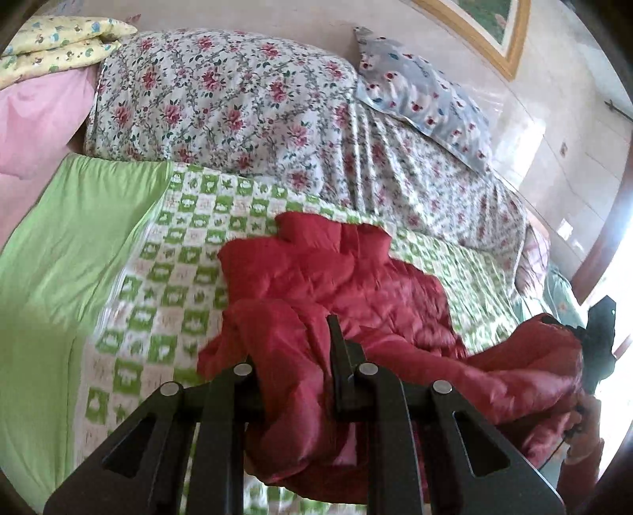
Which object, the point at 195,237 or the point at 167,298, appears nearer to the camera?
the point at 167,298

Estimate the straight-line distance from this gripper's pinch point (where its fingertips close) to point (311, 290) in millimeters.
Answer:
203

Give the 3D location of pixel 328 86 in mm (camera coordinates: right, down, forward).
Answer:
(50, -364, 423)

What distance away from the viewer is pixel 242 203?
526mm

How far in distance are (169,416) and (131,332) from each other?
29.2cm

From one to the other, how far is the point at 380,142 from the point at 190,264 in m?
0.502

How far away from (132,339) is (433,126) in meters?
0.797

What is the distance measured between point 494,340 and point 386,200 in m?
0.503

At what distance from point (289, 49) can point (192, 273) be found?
502 millimetres

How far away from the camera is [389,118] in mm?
522

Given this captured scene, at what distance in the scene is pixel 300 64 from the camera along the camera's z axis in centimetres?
39.4

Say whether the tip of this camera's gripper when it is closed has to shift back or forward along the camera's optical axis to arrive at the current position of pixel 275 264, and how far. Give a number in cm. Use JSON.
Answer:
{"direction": "forward", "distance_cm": 21.3}

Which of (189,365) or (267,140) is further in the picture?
(267,140)

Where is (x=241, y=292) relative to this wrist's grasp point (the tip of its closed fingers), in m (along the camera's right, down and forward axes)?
(-0.085, 0.010, 0.190)

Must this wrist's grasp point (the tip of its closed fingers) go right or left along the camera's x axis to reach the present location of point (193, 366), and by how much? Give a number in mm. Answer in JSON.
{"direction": "left", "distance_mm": 143}

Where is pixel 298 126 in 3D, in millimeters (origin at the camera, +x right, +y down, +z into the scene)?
(-14, -278, 462)

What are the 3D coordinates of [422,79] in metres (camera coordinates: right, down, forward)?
(0.305, -0.466, 0.450)

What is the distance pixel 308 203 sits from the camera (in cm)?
57.0

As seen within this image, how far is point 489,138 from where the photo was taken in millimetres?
570

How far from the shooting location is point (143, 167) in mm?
447

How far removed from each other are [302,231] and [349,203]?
21.6 centimetres

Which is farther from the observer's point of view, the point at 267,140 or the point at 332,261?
the point at 267,140

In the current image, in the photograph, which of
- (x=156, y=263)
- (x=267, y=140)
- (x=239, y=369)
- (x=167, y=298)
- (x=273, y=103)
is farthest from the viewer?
(x=267, y=140)

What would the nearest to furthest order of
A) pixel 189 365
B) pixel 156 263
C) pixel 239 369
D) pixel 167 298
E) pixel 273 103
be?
pixel 239 369 → pixel 189 365 → pixel 167 298 → pixel 156 263 → pixel 273 103

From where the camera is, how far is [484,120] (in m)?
0.538

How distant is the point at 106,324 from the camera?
25.1 centimetres

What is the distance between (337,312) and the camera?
0.335 metres
